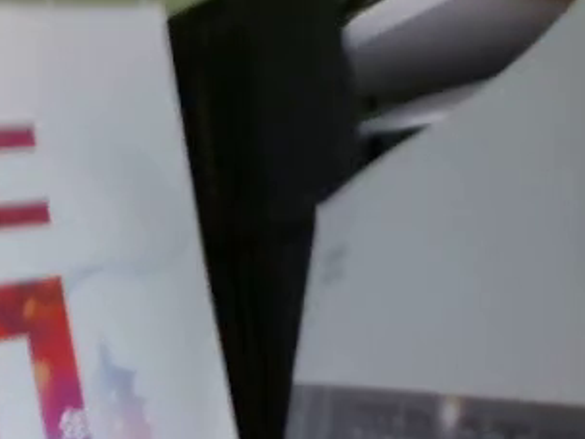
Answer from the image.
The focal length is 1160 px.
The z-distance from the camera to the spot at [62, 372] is 33 centimetres.
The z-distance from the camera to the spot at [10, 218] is 33 centimetres.
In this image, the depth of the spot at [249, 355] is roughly 38 centimetres.
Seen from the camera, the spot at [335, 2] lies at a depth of 35 centimetres.
